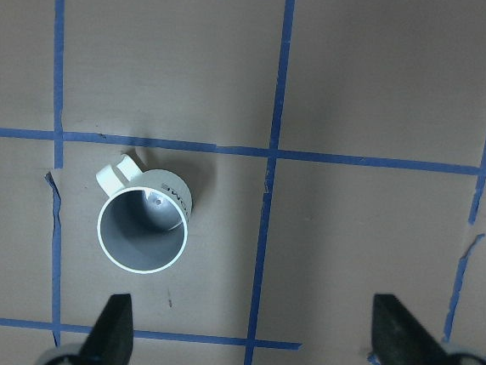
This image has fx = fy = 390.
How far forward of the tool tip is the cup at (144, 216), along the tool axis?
About 11.5 in along the axis.
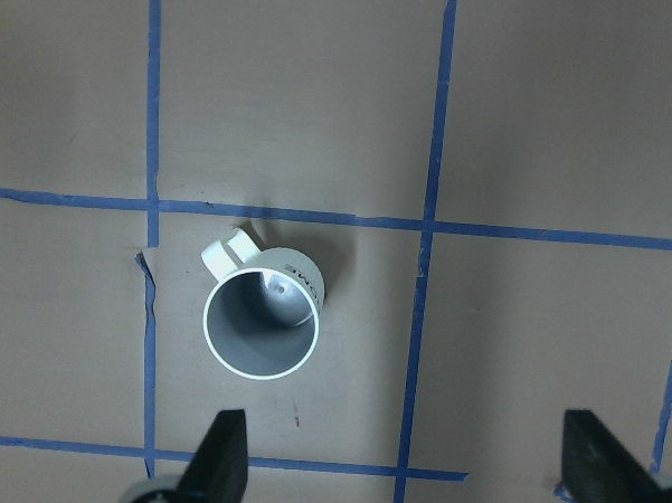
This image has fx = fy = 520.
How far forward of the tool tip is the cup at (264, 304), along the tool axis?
About 11.9 in along the axis.
